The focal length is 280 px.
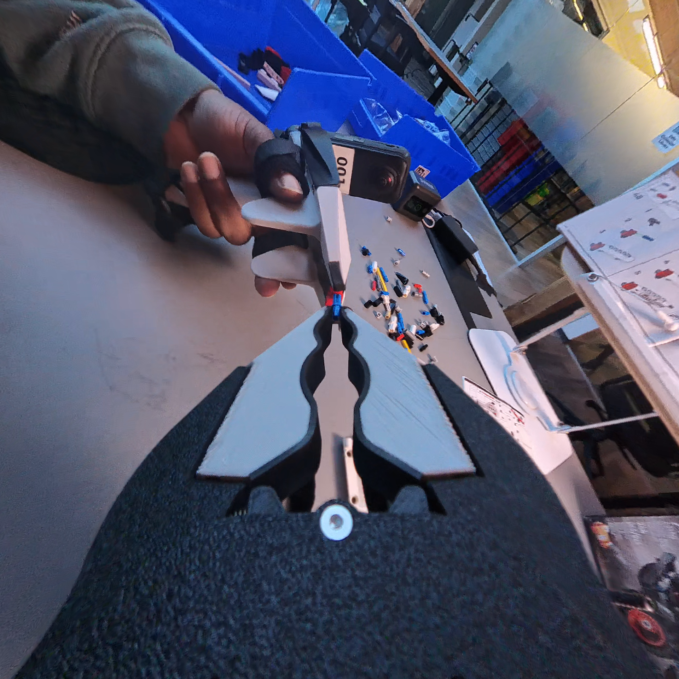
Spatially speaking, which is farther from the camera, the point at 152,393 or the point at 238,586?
the point at 152,393

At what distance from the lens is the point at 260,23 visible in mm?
472

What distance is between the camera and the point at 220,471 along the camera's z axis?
64 millimetres

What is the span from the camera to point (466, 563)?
47 mm

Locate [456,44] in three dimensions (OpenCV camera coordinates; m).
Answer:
(1.980, -4.999, 4.826)

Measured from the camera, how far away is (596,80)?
335.5cm

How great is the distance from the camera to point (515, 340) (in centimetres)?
56.7

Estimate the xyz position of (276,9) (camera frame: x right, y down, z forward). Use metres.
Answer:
(-0.106, -0.553, 0.476)

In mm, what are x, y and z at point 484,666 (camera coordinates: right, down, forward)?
(19, 43, 37)

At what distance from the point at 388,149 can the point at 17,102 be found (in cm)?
26.9

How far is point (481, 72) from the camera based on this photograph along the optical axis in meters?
4.571

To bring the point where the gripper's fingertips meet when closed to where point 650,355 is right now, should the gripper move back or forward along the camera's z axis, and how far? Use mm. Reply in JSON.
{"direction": "forward", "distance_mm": 157}

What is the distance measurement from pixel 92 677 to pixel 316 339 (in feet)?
0.294

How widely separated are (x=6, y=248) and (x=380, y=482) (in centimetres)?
24.9

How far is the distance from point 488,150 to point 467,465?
5.933 m

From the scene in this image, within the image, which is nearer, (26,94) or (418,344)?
(26,94)

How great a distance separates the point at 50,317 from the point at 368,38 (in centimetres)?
362.4

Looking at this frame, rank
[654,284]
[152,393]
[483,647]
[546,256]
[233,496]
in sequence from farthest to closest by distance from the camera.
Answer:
1. [546,256]
2. [654,284]
3. [152,393]
4. [233,496]
5. [483,647]

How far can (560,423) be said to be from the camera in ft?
1.448

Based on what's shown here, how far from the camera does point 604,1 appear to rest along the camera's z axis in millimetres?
3482

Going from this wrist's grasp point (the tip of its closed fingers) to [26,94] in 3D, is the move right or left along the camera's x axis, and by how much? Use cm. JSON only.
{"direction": "left", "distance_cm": 22.3}

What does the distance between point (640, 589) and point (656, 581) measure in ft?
0.061

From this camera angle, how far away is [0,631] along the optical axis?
0.365 ft

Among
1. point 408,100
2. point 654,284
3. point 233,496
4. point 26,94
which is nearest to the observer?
point 233,496

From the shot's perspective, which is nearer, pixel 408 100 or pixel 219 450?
pixel 219 450

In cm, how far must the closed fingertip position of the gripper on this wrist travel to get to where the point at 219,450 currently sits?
9.8

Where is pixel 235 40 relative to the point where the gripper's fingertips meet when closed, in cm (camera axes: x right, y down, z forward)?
(-16.6, -46.4, 30.3)
